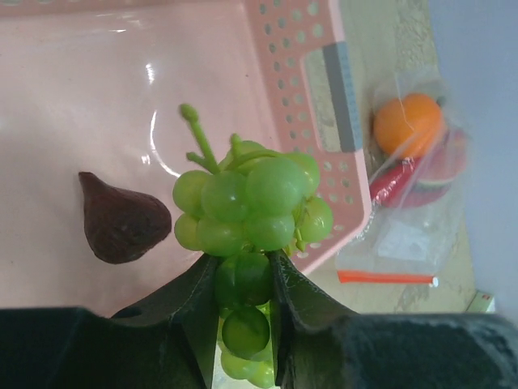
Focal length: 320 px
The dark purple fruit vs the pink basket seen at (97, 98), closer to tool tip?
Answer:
the dark purple fruit
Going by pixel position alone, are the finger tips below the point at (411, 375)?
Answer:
no
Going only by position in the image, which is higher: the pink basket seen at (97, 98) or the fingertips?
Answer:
the pink basket seen at (97, 98)
